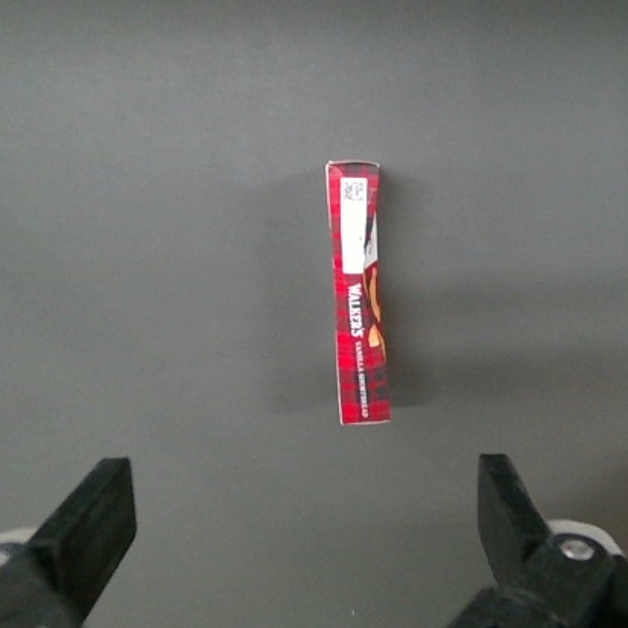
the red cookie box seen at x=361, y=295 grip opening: 0.038 meters
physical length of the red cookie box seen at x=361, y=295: 0.222 meters
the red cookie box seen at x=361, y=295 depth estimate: 0.477 meters
